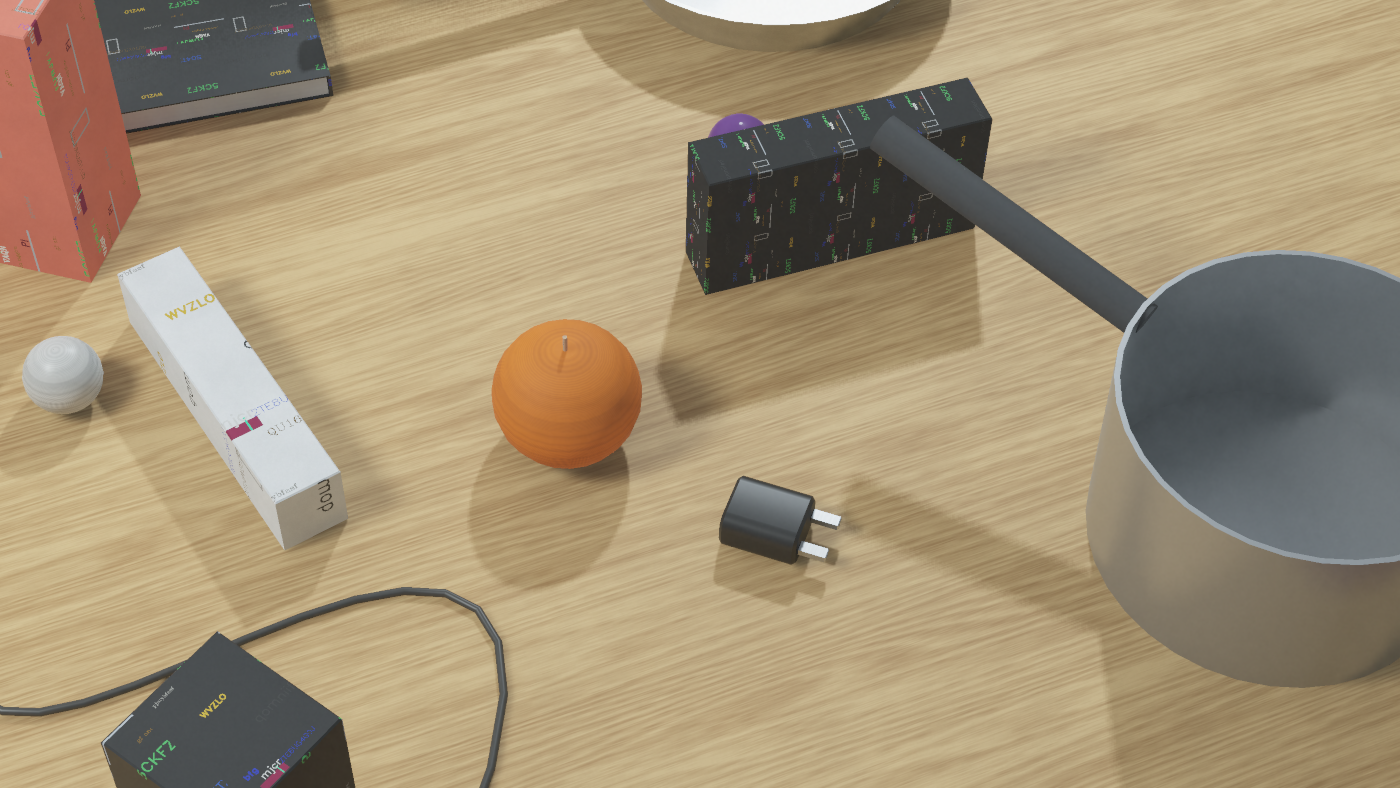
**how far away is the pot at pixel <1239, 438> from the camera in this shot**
approx. 1.29 m

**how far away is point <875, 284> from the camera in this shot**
approx. 1.36 m

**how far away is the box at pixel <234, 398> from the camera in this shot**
approx. 1.24 m

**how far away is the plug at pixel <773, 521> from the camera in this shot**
approx. 1.22 m

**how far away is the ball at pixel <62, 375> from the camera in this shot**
approx. 1.25 m

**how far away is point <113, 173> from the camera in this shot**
approx. 1.34 m

